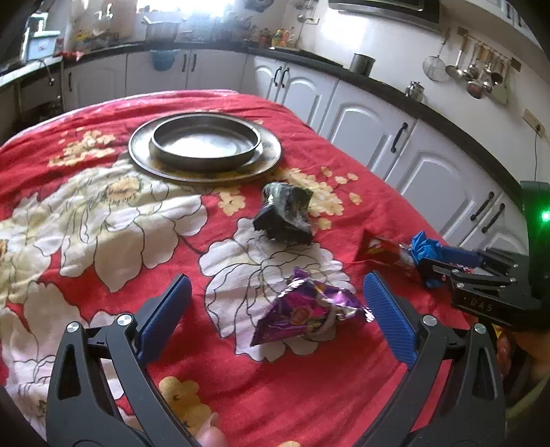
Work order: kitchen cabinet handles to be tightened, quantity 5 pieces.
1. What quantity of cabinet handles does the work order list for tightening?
5 pieces
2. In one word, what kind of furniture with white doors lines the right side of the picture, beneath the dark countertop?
Cabinets
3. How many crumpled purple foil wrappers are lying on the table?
There is one crumpled purple foil wrapper on the table.
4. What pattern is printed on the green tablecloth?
The tablecloth is red, not green, and it has a floral pattern.
5. For this photo, is the crumpled purple foil wrapper at (309, 311) or the spot at (206, 142) closer to the camera?
crumpled purple foil wrapper
